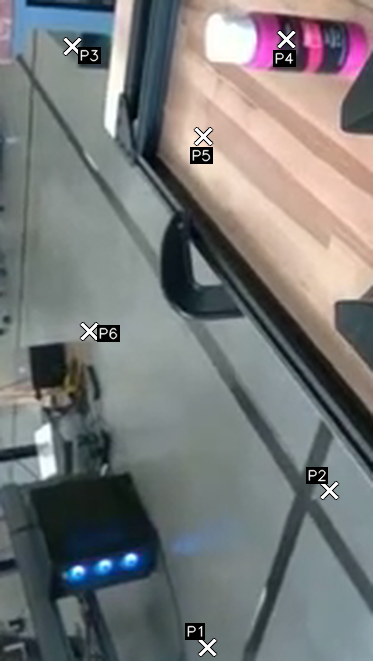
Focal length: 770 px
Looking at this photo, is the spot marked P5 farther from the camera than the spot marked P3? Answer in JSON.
{"estimate": false}
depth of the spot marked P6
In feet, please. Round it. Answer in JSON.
{"estimate_ft": 14}
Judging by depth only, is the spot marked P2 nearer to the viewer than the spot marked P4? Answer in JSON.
{"estimate": false}
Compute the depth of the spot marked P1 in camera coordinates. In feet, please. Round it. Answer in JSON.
{"estimate_ft": 10}
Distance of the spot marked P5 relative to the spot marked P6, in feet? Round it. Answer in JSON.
{"estimate_ft": 12}
